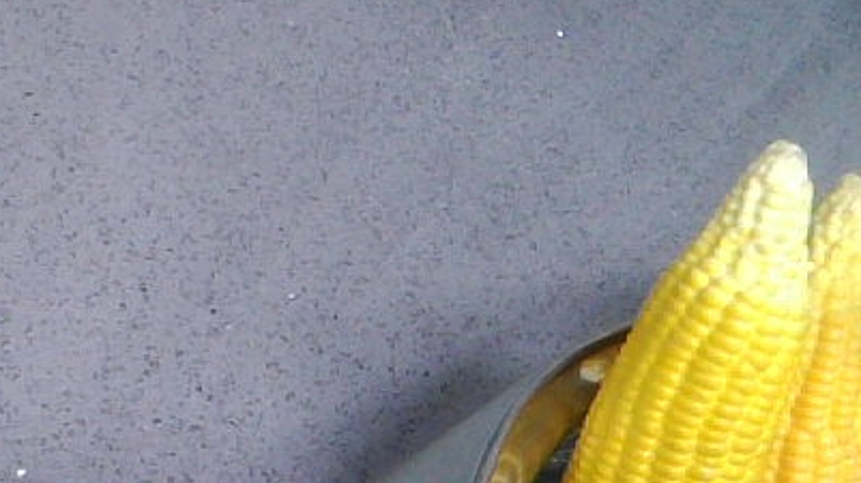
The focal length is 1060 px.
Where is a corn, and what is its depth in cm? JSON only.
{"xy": [679, 445], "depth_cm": 26.8}
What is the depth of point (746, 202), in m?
0.259
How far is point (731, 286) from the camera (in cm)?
25.9
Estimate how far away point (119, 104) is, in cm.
47.1
